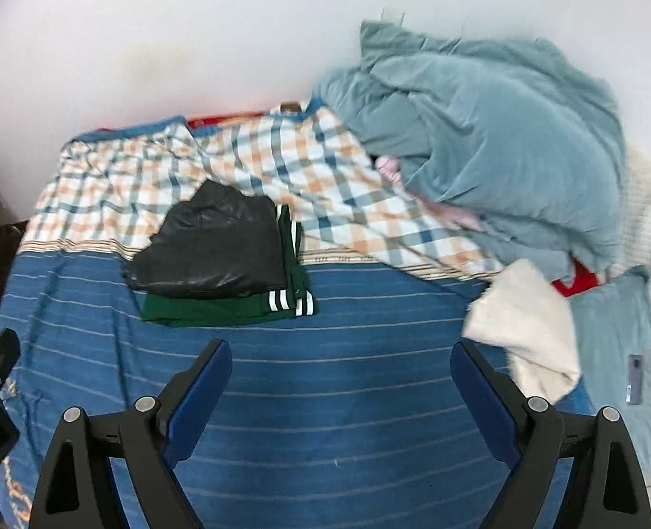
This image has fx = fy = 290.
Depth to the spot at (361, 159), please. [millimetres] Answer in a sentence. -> From the lens, the spot at (361, 159) is about 726 mm away.
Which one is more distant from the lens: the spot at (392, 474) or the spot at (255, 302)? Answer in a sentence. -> Depth comparison of the spot at (392, 474) and the spot at (255, 302): the farther is the spot at (255, 302).
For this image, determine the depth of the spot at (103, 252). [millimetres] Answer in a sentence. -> The estimated depth of the spot at (103, 252) from the camera is 538 mm.
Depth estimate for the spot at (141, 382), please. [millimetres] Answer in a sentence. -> Seen from the camera, the spot at (141, 382) lies at a depth of 411 mm.
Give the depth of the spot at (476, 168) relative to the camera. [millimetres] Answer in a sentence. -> Relative to the camera, the spot at (476, 168) sits at a depth of 630 mm.
